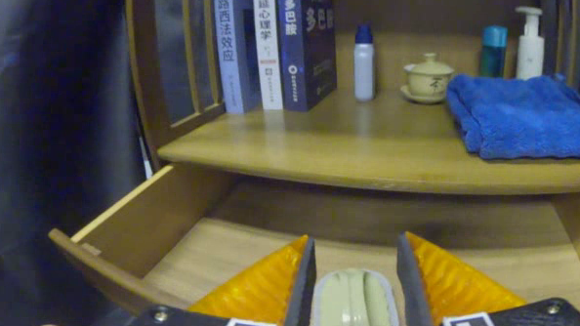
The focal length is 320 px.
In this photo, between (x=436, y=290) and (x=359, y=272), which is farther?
(x=359, y=272)

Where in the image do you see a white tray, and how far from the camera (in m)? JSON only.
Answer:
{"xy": [354, 309], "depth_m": 0.249}

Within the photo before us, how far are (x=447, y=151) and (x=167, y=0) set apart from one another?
2.360ft

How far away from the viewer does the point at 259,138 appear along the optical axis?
0.400 meters

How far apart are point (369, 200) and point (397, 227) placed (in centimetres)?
7.1

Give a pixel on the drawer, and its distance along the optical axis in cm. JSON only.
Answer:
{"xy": [153, 223], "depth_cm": 35.7}

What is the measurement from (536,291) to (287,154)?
317 millimetres

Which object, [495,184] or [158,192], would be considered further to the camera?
[158,192]

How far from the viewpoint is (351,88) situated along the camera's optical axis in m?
0.596

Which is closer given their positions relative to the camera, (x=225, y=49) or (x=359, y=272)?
(x=359, y=272)

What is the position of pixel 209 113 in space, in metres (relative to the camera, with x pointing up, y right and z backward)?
(0.083, -0.126, -0.479)

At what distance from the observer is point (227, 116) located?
49.1 cm

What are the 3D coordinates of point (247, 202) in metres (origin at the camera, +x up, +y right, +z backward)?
(-0.067, -0.064, -0.468)

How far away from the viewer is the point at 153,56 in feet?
1.167

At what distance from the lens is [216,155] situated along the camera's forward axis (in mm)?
364

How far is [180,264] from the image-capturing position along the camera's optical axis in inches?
14.15

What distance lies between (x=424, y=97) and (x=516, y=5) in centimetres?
28.5

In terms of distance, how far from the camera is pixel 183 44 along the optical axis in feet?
2.267

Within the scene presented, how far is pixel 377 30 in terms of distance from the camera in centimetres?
53.1

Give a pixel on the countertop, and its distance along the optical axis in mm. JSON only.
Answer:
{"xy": [348, 150], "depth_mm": 342}
